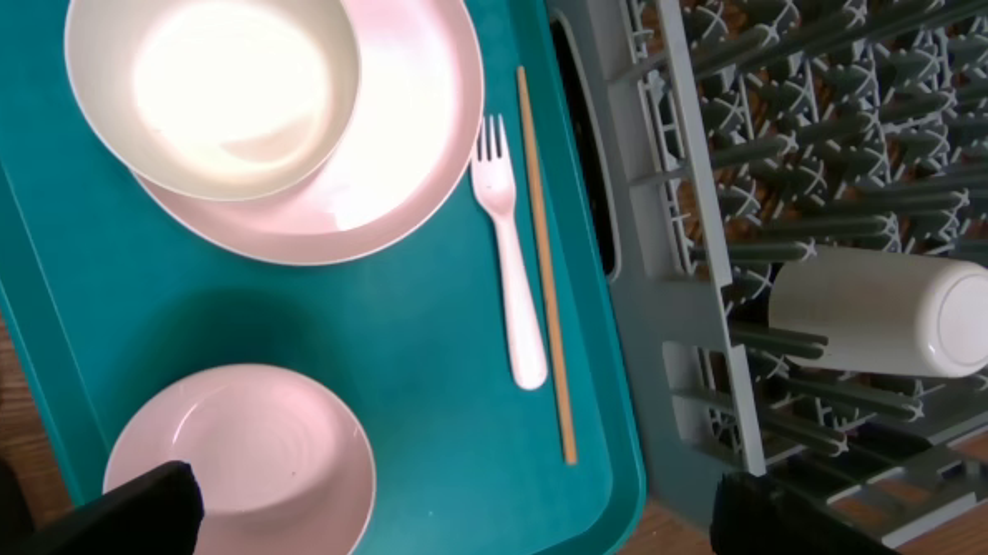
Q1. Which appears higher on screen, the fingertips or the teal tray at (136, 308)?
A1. The teal tray at (136, 308) is higher in the image.

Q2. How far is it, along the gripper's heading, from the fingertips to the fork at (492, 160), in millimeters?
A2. About 241 millimeters along the axis.

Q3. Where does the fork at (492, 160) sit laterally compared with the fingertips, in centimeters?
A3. Just about 1.9 centimeters to the right.

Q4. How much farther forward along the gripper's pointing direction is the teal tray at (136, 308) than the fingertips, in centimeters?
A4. 17.3 centimeters more.

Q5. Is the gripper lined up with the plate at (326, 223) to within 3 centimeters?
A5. no

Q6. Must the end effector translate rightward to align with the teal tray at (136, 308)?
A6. no

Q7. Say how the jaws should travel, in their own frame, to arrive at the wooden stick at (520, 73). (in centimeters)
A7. Move 3.6 centimeters to the right, 5.3 centimeters up and 26.6 centimeters forward.

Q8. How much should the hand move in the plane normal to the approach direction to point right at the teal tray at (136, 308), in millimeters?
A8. The alignment correction needed for the teal tray at (136, 308) in the gripper frame is 164 millimeters to the left and 52 millimeters down.

